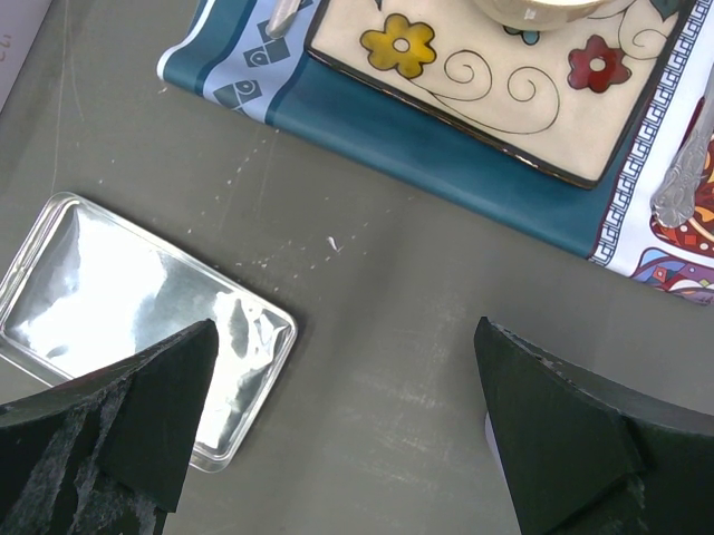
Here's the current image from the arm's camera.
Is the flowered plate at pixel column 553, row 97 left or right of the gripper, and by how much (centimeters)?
13.2 centimeters right
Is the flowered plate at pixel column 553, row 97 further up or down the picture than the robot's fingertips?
Up
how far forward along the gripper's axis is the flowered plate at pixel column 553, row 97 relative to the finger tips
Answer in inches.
Around 7.4 inches
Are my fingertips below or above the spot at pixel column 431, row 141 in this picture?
Below
